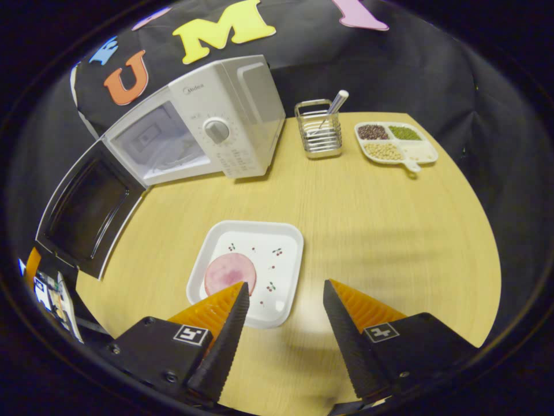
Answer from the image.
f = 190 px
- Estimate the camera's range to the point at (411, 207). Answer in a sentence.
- Seen from the camera, the point at (411, 207) lies at a depth of 226 mm.
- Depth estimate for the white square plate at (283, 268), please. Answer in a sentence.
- From where the picture was taken, the white square plate at (283, 268) is about 228 mm away.
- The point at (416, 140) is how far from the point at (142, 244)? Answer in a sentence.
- Going straight from the point at (142, 244) to the point at (416, 140) covers 679 mm.
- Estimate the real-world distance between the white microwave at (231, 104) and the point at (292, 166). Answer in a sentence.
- The straight-line distance between the white microwave at (231, 104) and the point at (292, 166) is 187 mm.
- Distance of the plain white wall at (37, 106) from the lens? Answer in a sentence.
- I don't see any plain white wall in this image.
